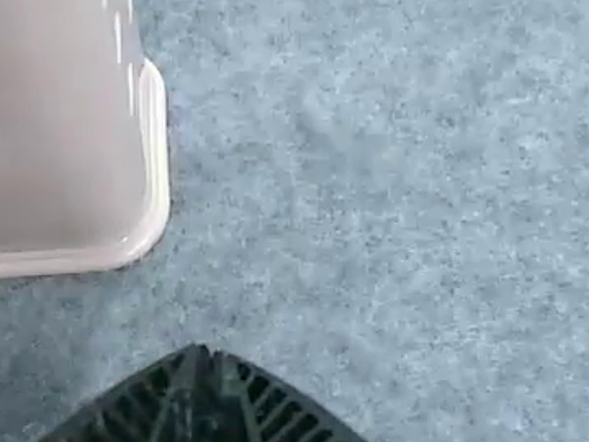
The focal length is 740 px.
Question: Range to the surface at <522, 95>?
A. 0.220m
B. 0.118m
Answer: A. 0.220m

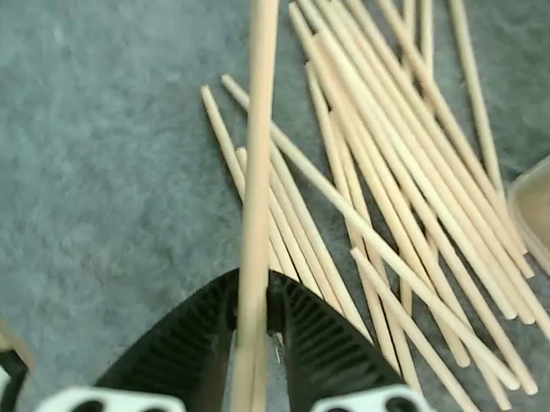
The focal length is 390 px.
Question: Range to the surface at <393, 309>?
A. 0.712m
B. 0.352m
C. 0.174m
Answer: C. 0.174m

